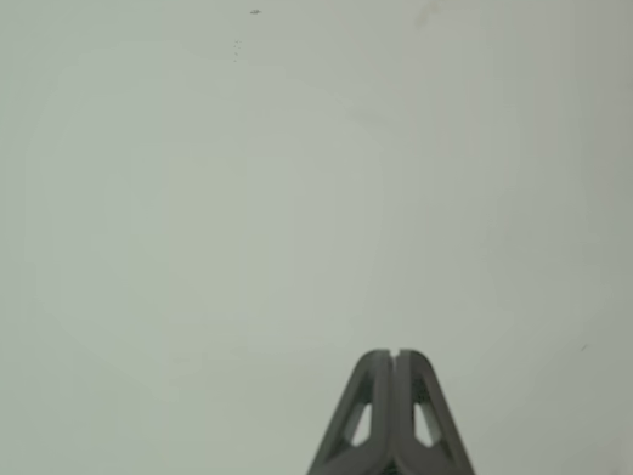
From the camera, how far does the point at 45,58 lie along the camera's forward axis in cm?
62.6

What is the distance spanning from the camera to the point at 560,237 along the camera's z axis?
645mm

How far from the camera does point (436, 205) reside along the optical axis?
2.112 ft

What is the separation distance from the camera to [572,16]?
0.573 metres

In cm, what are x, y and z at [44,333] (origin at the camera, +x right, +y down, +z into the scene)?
(-31.3, 11.3, 72.6)

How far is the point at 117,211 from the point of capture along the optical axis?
0.672 m

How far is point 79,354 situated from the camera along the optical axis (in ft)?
2.406

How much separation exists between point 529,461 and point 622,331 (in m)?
0.222

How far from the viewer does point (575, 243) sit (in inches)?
25.46

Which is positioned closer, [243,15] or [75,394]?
[243,15]

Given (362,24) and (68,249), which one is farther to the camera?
(68,249)

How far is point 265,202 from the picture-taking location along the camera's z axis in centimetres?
65.7

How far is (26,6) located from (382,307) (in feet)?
1.470

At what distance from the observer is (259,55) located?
60.9 centimetres

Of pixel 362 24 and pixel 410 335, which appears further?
pixel 410 335

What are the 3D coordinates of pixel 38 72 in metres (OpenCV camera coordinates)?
(-0.261, -0.153, 0.630)

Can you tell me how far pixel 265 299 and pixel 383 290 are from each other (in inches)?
5.33

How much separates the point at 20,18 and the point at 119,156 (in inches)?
5.61

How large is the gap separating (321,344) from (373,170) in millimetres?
217

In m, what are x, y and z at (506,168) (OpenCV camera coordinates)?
(0.198, -0.074, 0.625)

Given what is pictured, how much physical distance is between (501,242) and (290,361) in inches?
11.28
